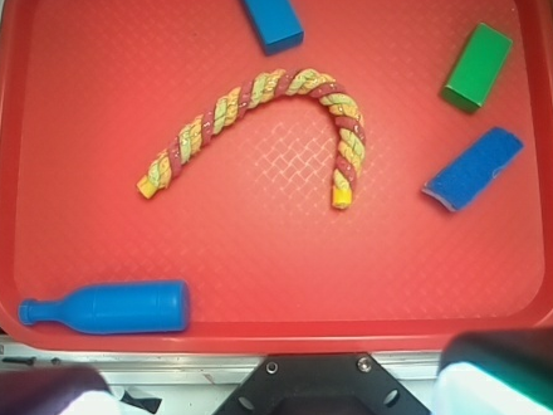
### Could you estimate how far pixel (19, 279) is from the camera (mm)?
Approximately 282 mm

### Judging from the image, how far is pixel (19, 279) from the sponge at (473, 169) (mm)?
Approximately 323 mm

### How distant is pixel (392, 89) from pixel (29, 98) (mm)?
Approximately 265 mm

